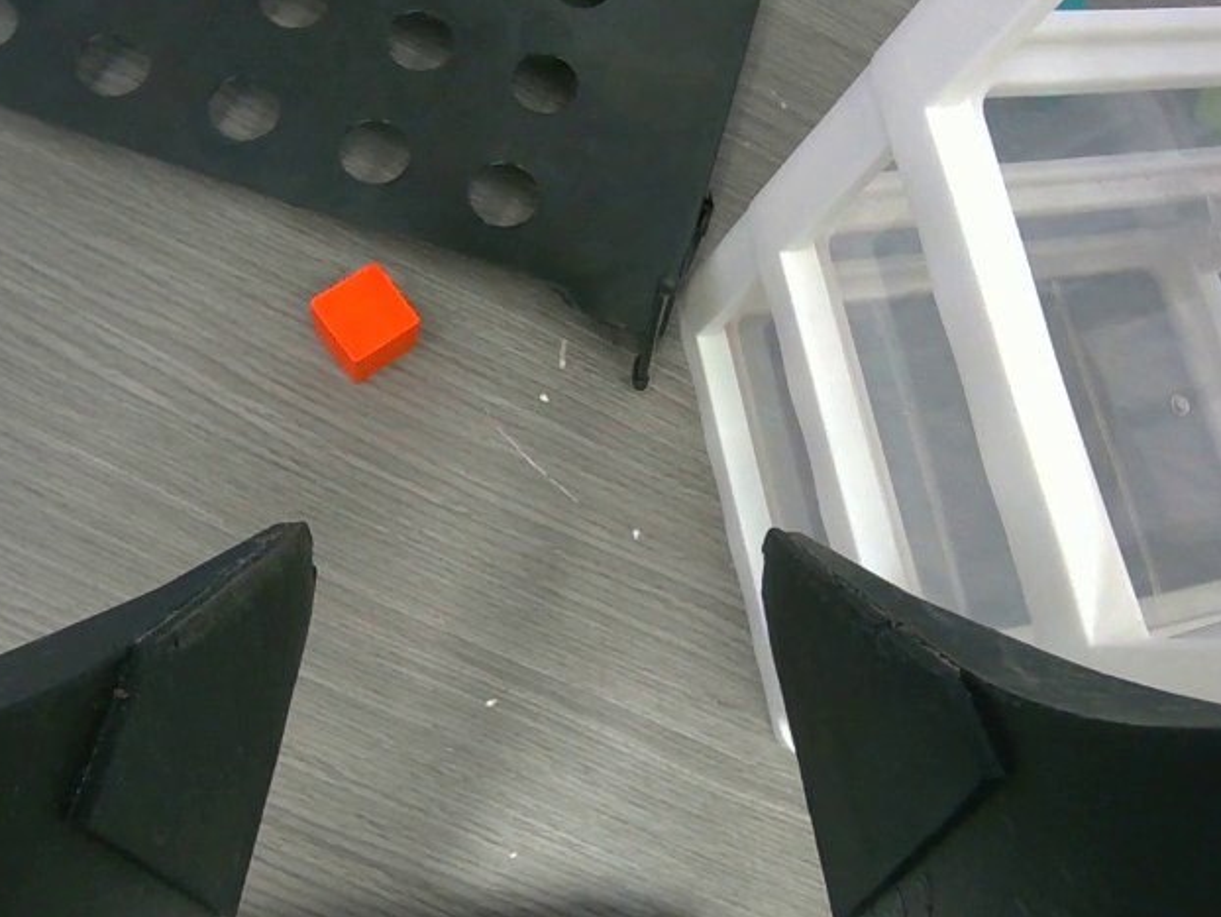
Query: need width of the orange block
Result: ~2.8 cm
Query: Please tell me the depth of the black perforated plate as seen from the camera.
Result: ~30.5 cm
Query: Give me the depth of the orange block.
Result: ~26.0 cm
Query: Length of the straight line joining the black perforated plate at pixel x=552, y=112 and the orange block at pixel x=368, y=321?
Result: ~10.9 cm
